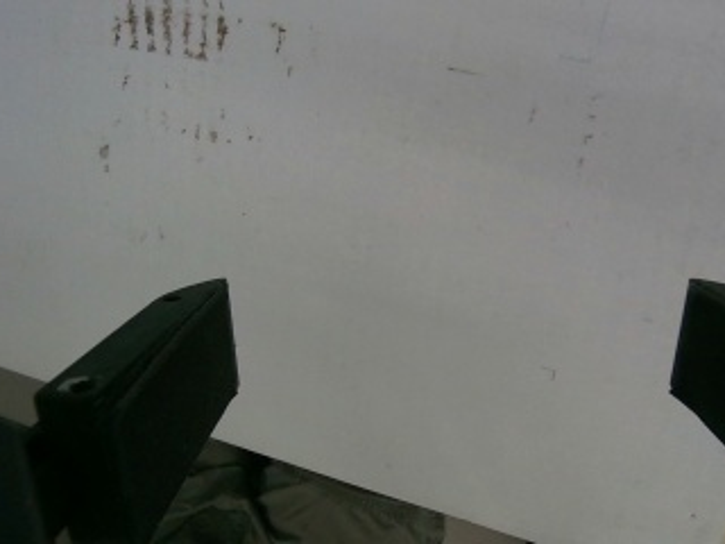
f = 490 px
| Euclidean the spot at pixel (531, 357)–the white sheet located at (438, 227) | 8cm |
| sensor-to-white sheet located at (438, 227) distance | 25cm |
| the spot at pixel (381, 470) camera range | 29cm |
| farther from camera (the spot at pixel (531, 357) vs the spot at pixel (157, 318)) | The spot at pixel (531, 357) |
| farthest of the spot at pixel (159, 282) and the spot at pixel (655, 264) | The spot at pixel (159, 282) |
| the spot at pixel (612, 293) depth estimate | 23cm |
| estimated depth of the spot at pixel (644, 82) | 21cm |
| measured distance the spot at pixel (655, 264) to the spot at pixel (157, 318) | 22cm |
